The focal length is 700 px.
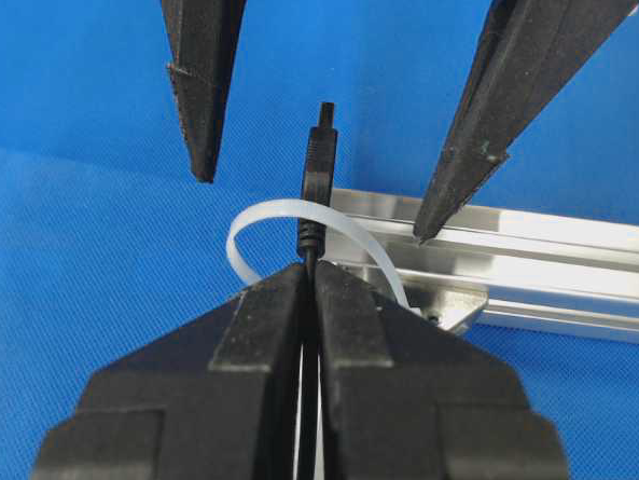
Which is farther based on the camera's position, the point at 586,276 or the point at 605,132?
the point at 605,132

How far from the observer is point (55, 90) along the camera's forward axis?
0.274m

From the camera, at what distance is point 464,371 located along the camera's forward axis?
85mm

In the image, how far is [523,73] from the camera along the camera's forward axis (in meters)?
0.118

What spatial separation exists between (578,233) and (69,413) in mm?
161

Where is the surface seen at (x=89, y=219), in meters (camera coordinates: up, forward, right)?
(0.007, 0.242, -0.079)

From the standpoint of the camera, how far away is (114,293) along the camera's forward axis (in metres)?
0.227

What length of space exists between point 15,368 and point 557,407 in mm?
165

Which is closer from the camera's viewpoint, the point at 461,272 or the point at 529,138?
the point at 461,272

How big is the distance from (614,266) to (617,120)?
0.085m

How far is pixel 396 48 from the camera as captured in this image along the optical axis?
287 mm

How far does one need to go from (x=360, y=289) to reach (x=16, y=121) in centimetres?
19.1

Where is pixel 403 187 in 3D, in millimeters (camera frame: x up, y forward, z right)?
(19, 250, 30)

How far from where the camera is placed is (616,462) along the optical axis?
20.3cm

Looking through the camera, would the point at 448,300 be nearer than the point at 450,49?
Yes

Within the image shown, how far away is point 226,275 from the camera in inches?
9.09

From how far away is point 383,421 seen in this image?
3.00 inches

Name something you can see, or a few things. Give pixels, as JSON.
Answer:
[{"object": "wire", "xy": [307, 385]}]
